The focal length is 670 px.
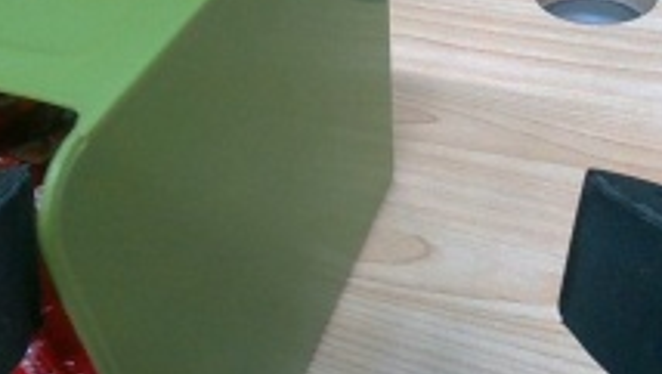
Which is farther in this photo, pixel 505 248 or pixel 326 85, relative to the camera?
pixel 505 248

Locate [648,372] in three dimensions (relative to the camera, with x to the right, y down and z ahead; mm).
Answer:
(38, 23, 88)

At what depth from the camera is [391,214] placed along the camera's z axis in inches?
9.51

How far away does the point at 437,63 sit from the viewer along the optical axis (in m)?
0.30

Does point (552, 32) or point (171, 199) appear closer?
point (171, 199)

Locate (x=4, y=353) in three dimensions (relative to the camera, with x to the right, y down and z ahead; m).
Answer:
(-0.039, 0.020, 0.077)

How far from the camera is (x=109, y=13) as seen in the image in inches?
4.34

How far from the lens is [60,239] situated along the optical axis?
3.24 inches

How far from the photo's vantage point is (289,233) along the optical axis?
0.16m

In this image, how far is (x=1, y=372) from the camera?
0.249ft

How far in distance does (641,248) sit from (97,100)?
7.2 cm

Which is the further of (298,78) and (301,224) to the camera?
(301,224)

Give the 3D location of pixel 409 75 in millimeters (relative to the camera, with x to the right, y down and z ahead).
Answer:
(32, -48, 295)

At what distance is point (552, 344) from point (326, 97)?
99 millimetres

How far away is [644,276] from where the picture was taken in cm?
8.8

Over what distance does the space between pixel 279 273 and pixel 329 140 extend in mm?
37

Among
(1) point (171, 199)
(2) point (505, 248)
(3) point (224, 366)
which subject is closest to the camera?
(1) point (171, 199)

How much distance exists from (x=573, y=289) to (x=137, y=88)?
0.07m

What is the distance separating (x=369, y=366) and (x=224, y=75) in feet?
0.38

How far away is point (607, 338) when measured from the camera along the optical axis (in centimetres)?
9.5

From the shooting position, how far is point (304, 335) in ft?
0.63

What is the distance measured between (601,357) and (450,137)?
0.576 feet

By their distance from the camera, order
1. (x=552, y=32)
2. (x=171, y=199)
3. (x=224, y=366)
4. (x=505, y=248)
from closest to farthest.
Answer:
(x=171, y=199) < (x=224, y=366) < (x=505, y=248) < (x=552, y=32)
